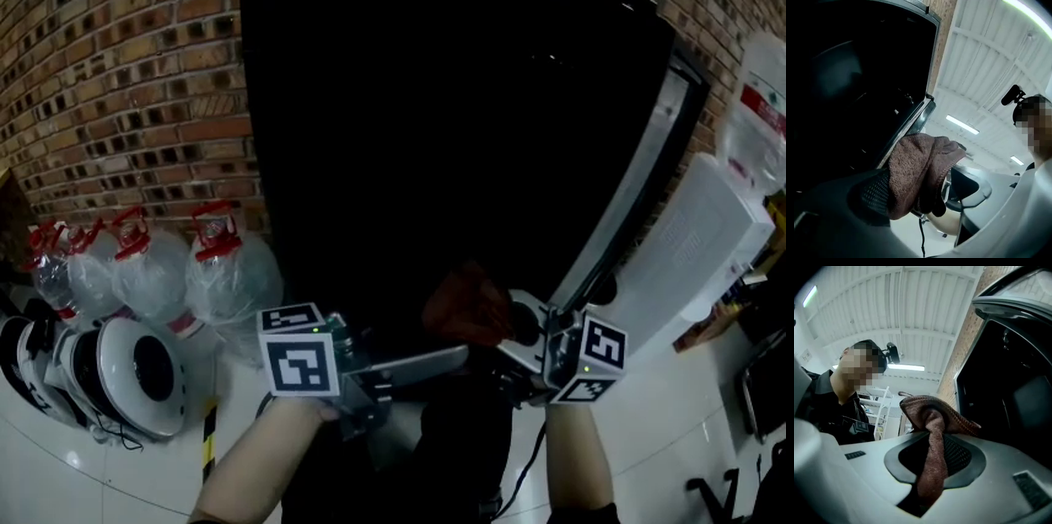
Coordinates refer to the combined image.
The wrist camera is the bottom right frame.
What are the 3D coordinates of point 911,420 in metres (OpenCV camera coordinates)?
(-0.018, 0.039, 0.115)

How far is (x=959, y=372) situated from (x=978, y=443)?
1.157ft

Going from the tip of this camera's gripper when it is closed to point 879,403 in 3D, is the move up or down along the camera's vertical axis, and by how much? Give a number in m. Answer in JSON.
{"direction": "down", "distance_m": 0.199}

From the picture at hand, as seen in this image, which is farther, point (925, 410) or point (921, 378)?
point (921, 378)

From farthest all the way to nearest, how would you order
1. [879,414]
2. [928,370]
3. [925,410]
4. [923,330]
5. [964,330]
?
[928,370] → [879,414] → [923,330] → [964,330] → [925,410]

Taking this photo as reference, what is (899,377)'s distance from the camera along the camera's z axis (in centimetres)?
330.5

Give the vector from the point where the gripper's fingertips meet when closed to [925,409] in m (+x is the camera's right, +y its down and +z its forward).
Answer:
(-0.008, -0.028, 0.009)

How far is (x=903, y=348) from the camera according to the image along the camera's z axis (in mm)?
2089

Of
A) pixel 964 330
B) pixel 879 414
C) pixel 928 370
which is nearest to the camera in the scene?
pixel 964 330

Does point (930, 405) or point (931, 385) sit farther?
point (931, 385)

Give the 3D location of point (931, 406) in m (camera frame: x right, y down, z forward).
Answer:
(0.013, 0.018, 0.117)

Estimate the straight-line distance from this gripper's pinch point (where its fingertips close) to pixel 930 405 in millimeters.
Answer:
35

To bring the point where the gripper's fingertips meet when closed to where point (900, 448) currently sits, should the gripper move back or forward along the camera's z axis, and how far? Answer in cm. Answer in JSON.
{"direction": "back", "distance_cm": 4.6}

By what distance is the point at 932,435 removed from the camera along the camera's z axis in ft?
0.325

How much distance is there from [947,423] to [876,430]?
2507 mm

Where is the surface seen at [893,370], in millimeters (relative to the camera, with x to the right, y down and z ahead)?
(-1233, -974, 3028)

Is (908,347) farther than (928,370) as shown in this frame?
No

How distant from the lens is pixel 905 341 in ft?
6.213

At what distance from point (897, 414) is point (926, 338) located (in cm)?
316.8

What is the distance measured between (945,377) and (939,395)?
2.654ft

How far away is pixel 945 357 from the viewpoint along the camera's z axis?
2.194 m

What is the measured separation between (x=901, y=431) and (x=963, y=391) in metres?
3.660

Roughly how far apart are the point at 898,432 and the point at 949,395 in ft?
9.033

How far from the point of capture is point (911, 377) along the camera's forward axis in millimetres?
3261

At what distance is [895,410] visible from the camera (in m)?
3.478

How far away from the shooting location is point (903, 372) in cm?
303.2

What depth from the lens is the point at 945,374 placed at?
6.790ft
